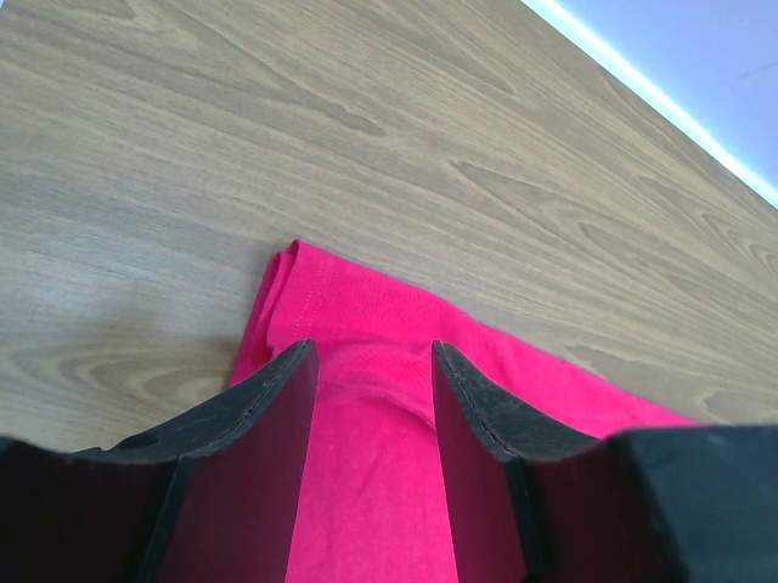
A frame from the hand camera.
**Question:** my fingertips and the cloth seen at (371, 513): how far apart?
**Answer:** around 5.9 inches

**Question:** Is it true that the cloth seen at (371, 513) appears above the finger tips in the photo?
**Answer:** no

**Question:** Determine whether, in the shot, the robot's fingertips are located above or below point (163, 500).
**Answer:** above

